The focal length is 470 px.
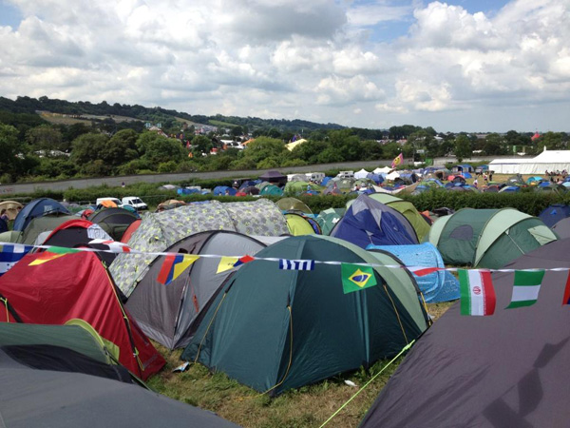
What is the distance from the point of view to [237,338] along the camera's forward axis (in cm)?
569

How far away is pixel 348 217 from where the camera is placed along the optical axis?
12.8m

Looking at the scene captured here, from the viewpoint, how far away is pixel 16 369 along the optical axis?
2.84 m

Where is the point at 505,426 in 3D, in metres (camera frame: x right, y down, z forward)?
(1.38, 1.33, 2.96)

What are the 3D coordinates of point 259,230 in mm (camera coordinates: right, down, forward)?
(-569, 376, 10680)

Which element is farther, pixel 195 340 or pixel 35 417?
pixel 195 340

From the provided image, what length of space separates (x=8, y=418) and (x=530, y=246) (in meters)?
11.1

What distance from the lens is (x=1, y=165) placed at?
50.8 meters

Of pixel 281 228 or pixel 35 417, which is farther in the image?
pixel 281 228

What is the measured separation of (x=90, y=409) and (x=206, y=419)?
60 centimetres

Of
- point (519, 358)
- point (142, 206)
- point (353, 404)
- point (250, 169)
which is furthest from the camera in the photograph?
point (250, 169)

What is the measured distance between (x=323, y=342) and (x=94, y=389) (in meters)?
3.29

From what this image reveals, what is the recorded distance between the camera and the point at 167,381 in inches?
234

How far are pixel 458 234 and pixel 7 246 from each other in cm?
1005

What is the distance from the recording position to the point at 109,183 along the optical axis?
1684 inches

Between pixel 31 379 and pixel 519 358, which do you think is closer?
pixel 31 379

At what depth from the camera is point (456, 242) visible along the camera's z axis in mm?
12172

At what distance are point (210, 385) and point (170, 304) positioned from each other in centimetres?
182

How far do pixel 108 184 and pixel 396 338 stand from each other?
40787 mm

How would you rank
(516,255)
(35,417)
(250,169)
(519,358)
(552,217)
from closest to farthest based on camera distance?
(35,417), (519,358), (516,255), (552,217), (250,169)

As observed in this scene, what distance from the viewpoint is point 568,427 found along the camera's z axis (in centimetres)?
272

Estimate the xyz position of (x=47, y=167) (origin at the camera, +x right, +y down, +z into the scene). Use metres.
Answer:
(-28.37, -5.49, 56.31)

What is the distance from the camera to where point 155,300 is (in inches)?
288
